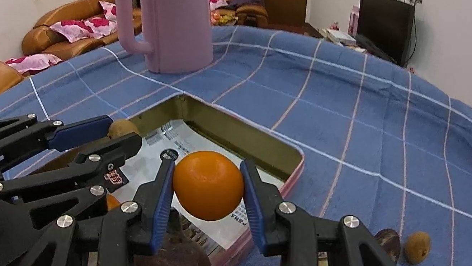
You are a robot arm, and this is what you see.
At what distance from the camera does the orange located at (208,186) appear?
3.8 inches
Jaw opening for the orange located at (208,186)?
1.3 inches
Tell me how far it is between the orange located at (208,186) and the blue checked cloth located at (364,133).
9.7 inches
